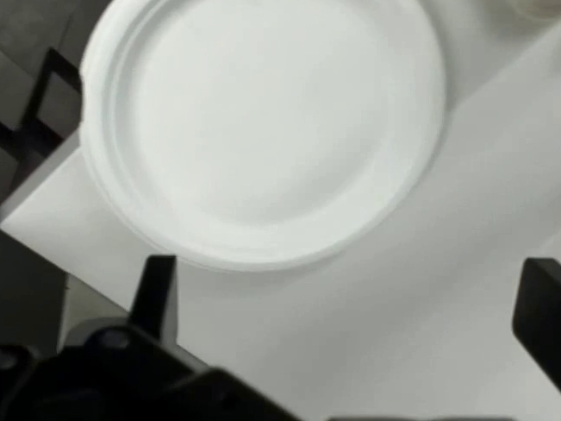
the spot at (x=146, y=109) depth estimate = 371 millimetres
closest to lens, the spot at (x=546, y=123) or the spot at (x=372, y=361) = the spot at (x=546, y=123)
sensor-to-plate at (x=264, y=98) distance = 388 millimetres
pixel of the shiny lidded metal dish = not in the image
